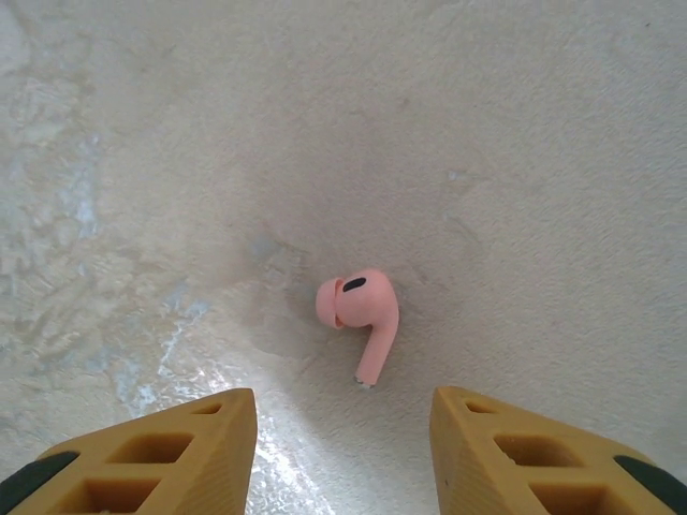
The pink earbud located at column 359, row 300 lies roughly three centimetres from the fingertips.
